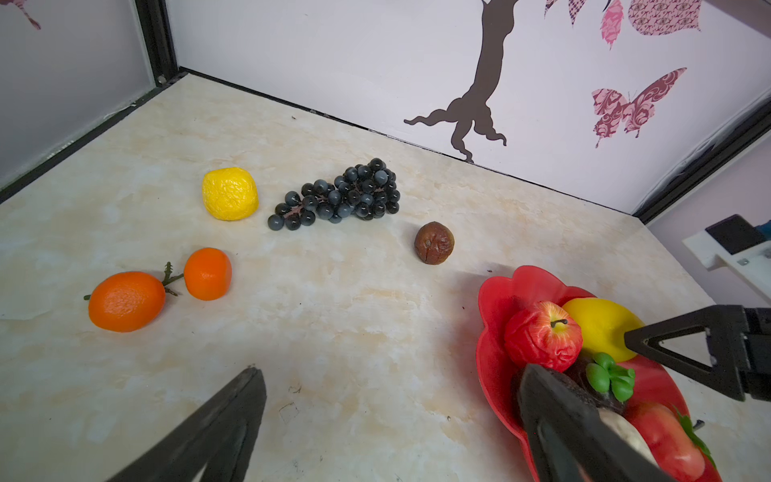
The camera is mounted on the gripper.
> To carry something from the red fruit at (542, 333) over to the small lemon at (231, 201), which direction in the camera image does the arm travel, right or left?
left
> Project the centers of the red fruit at (542, 333) and the small lemon at (231, 201) onto the image's horizontal axis. Which end of the resulting interval, right or left, comes from the small lemon at (231, 201)?
left
